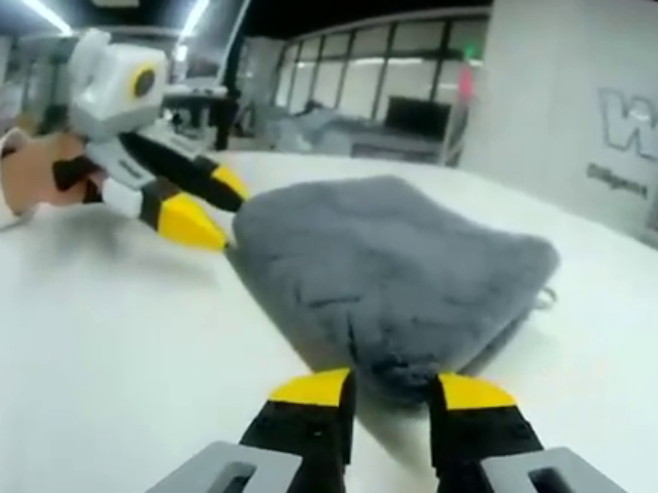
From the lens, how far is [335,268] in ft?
0.61

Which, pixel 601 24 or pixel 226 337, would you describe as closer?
pixel 226 337

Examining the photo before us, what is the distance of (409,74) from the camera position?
145.60 inches

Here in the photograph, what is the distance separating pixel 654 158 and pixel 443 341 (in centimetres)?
270.7

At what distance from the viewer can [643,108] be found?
4.397 ft

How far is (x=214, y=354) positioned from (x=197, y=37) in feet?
2.90

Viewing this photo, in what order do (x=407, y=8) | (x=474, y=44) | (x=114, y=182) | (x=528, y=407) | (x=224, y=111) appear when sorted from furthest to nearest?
(x=407, y=8), (x=474, y=44), (x=224, y=111), (x=114, y=182), (x=528, y=407)

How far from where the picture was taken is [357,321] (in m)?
0.15

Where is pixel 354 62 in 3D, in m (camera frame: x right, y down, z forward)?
(0.319, -2.920, 4.479)

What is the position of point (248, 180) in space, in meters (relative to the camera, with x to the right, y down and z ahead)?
(-0.129, -0.101, 0.488)

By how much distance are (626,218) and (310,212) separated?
269.1 cm

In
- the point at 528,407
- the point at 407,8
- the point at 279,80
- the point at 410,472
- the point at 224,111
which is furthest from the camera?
the point at 279,80

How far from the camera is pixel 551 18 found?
5.808 feet

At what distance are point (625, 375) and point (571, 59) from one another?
291.8 cm

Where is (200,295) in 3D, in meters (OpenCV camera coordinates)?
(-0.089, 0.034, 0.206)

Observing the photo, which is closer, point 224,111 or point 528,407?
point 528,407

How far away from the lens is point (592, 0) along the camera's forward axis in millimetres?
1382

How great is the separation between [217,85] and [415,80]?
12.591 ft

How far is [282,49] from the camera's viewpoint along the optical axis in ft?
17.78

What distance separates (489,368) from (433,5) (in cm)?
436.3

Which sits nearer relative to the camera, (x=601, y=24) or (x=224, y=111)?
(x=224, y=111)

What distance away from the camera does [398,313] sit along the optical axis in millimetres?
149

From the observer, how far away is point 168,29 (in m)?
3.99
